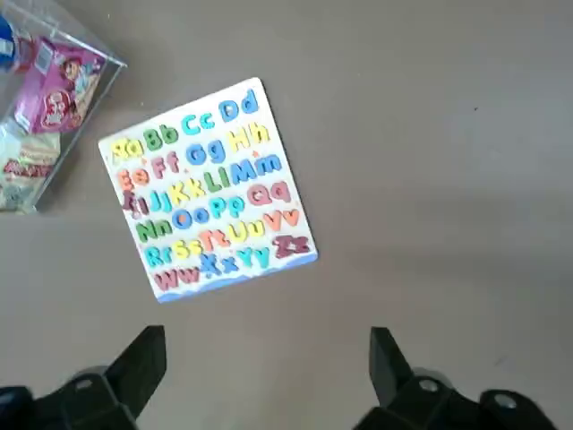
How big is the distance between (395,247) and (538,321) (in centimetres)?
24.9

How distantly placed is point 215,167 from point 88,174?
0.760 feet

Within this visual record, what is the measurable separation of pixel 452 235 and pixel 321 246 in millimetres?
201

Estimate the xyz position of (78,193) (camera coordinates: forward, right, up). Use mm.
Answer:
(605, -368, 47)

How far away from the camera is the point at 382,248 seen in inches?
21.62

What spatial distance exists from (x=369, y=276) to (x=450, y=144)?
9.24 inches

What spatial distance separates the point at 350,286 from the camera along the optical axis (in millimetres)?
567

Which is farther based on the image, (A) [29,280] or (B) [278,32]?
(A) [29,280]

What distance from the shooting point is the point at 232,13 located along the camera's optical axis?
0.518 meters

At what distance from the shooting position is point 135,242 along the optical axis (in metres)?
0.604

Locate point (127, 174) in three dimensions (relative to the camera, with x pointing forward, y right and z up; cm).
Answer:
(58.4, -27.1, 7.7)

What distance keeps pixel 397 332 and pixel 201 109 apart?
1.574 ft

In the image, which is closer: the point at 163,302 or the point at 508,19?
the point at 508,19

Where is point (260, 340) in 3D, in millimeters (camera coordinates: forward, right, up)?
(608, -49, -212)

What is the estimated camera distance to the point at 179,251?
595mm

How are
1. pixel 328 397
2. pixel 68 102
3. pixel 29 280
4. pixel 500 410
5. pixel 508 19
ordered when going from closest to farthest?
pixel 500 410, pixel 508 19, pixel 68 102, pixel 328 397, pixel 29 280

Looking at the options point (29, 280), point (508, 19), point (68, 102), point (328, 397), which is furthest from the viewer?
point (29, 280)

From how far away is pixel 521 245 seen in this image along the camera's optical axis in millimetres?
519

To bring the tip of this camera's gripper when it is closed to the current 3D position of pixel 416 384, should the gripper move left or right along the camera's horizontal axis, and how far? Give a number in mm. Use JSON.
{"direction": "right", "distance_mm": 44}

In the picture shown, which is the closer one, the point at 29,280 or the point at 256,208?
the point at 256,208

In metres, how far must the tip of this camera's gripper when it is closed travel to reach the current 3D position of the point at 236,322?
0.477

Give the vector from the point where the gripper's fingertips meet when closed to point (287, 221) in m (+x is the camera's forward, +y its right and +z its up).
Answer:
(0.402, 0.008, 0.048)

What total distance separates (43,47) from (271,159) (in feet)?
1.100

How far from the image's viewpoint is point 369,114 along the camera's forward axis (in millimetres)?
516

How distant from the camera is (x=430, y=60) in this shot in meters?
0.492

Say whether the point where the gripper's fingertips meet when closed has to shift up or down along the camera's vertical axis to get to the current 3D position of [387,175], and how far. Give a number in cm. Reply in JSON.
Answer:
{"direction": "up", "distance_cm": 11.9}

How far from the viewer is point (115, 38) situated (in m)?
0.548
